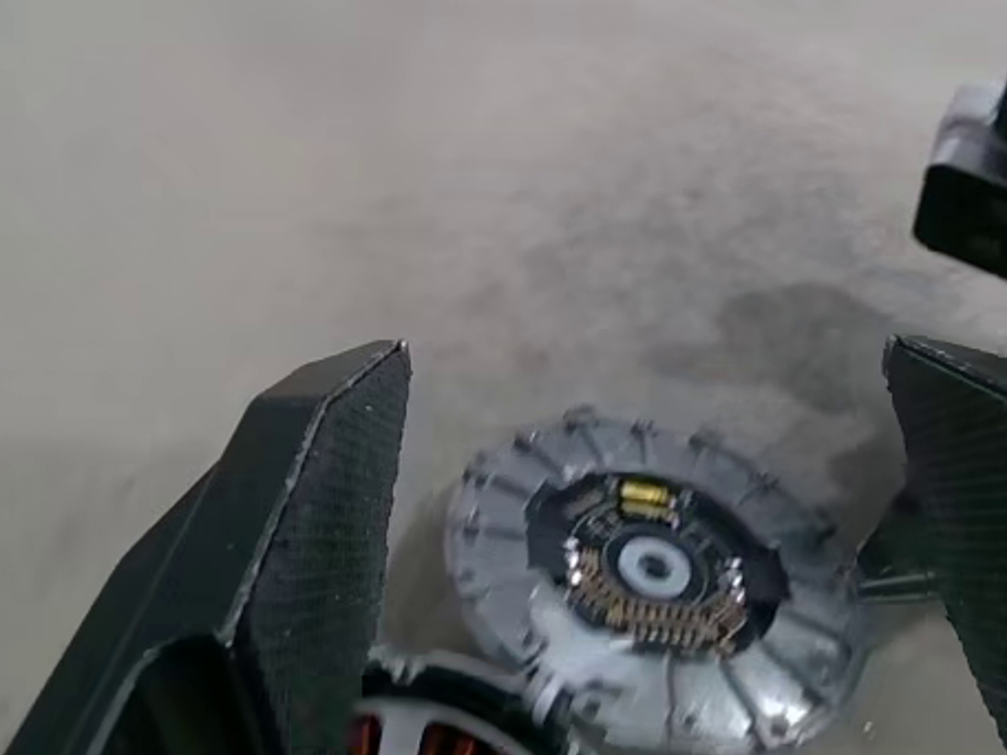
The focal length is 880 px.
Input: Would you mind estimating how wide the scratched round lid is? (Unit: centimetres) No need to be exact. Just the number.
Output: 8
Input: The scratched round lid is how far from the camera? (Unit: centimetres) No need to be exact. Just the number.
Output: 17
